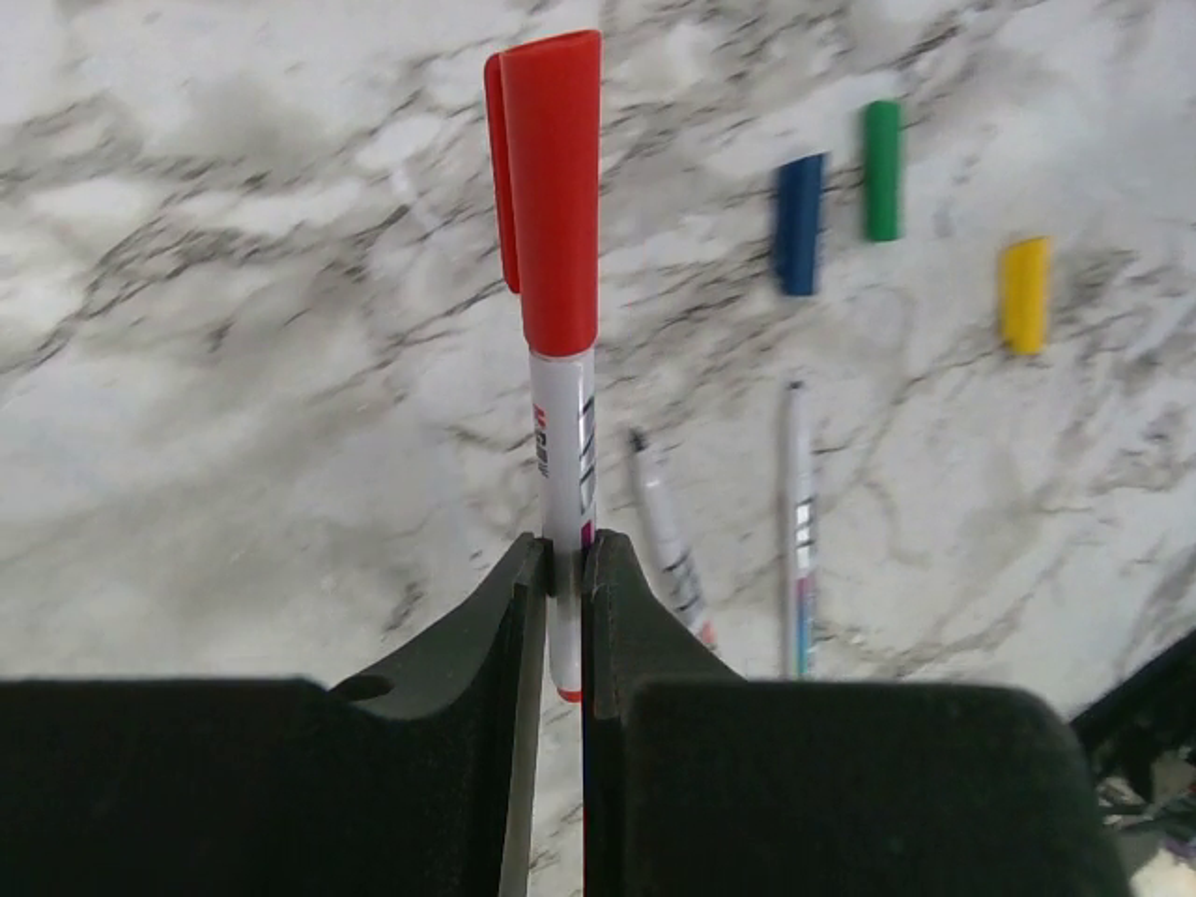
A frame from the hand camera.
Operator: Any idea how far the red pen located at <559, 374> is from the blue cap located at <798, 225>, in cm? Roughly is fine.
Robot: 14
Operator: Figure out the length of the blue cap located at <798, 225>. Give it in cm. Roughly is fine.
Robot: 4
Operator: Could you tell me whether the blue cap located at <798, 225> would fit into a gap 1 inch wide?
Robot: Yes.
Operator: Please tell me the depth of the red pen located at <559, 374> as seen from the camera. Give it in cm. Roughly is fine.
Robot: 11
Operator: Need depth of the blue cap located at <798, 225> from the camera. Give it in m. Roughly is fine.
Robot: 0.22
